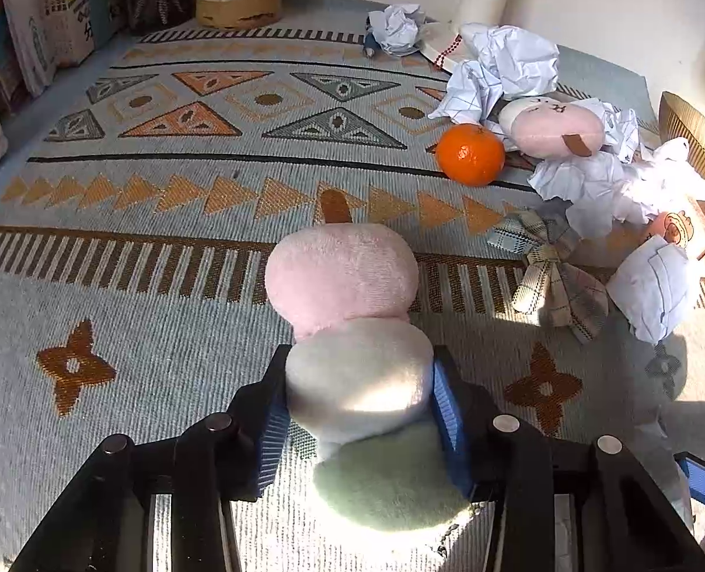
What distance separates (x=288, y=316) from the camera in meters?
0.117

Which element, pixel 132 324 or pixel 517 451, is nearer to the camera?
pixel 517 451

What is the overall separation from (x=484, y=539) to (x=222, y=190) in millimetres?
197

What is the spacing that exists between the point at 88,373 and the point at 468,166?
0.208 meters

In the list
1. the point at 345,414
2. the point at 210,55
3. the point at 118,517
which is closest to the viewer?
the point at 118,517

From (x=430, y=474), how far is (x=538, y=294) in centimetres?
9.5

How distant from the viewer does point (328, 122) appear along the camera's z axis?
210 mm

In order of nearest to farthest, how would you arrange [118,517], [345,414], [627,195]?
[118,517] → [345,414] → [627,195]

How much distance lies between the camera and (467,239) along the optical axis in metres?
0.176

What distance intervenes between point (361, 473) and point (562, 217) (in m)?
0.176

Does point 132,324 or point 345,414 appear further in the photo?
point 132,324

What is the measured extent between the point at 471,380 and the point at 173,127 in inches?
8.73

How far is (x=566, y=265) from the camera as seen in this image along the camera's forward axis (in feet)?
0.516

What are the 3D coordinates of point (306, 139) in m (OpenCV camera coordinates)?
(-0.028, -0.086, 0.199)

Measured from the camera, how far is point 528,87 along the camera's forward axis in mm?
198

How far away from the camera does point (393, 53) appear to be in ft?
0.922

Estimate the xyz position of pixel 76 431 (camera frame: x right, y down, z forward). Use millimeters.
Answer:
(-108, 60, 101)

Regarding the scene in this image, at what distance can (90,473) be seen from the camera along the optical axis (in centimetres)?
5.6

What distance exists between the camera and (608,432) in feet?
0.424

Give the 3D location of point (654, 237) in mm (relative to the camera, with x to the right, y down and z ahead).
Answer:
(162, -23, 141)

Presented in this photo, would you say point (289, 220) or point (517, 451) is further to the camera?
point (289, 220)

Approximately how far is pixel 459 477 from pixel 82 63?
1.448 ft

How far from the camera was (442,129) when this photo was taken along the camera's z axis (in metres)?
0.225
